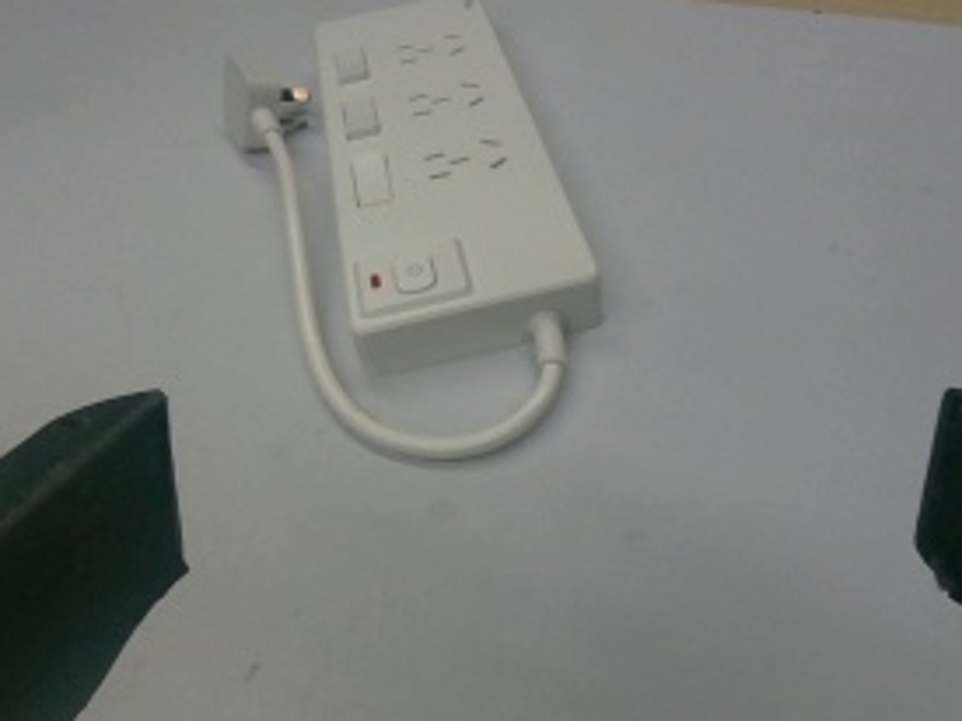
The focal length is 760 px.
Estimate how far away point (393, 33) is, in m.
0.367
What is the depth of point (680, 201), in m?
0.306
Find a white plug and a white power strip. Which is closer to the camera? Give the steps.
White plug: at (250, 92), depth ≈ 33.8 cm
White power strip: at (467, 257), depth ≈ 26.5 cm
Compare the depths: 26.5 < 33.8
Closer: white power strip
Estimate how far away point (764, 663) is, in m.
0.194
